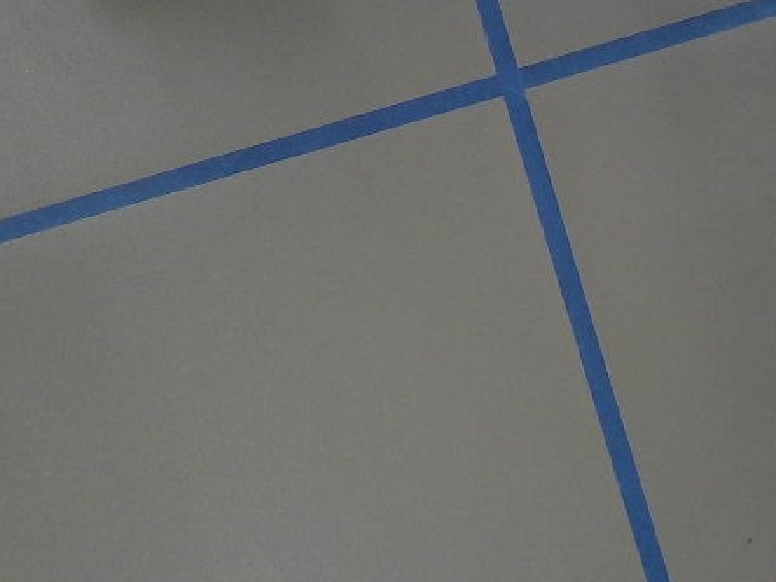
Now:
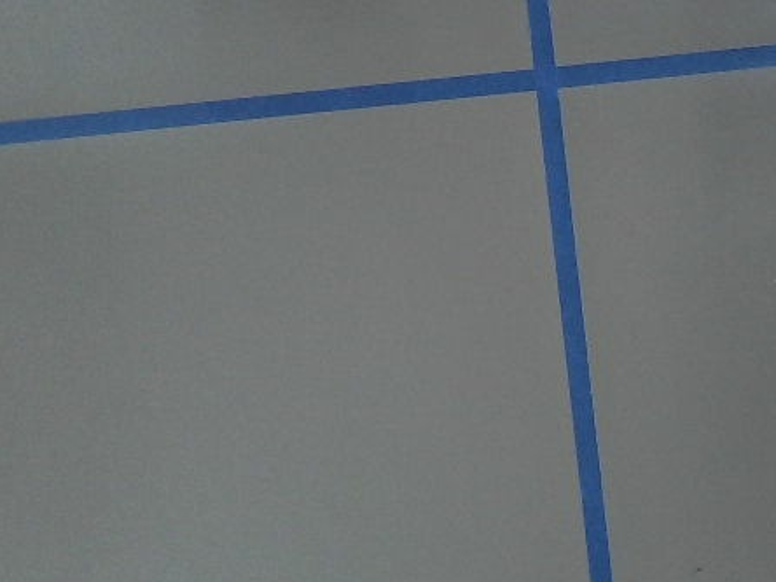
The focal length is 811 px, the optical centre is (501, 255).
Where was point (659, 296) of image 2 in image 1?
[662, 277]
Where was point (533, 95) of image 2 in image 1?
[501, 100]
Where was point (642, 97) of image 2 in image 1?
[609, 82]
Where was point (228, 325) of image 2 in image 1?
[243, 382]
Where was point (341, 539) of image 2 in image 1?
[391, 571]
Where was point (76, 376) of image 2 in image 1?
[105, 457]
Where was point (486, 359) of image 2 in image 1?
[502, 369]
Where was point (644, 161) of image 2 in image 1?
[622, 146]
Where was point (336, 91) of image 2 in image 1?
[306, 133]
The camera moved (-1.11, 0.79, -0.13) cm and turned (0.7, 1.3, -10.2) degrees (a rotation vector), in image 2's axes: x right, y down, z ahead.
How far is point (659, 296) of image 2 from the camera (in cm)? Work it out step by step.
Match in image 1: (662, 277)
Lens distortion: small
Without the rotation = (662, 277) rotated by (-0.7, -1.3, 10.2) degrees = (636, 313)
Parallax in x = 636 - 659 = -23 px
Pixels from centre = 636 - 501 = 135 px
Depth = (focal length * move right - pixels from centre * move ahead) / parallax = (811 * (-1.11) - 135 * (-0.13)) / (-23) = (-900.21 - (-17.55)) / (-23) = -882.66 / (-23) = 38.4 cm
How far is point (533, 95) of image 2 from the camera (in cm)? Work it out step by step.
Match in image 1: (501, 100)
Lens distortion: small
Without the rotation = (501, 100) rotated by (-0.7, -1.3, 10.2) degrees = (509, 111)
Parallax in x = 509 - 533 = -24 px
Pixels from centre = 509 - 501 = 8 px
Depth = (focal length * move right - pixels from centre * move ahead) / parallax = (811 * (-1.11) - 8 * (-0.13)) / (-24) = (-900.21 - (-1.04)) / (-24) = -899.17 / (-24) = 37.5 cm
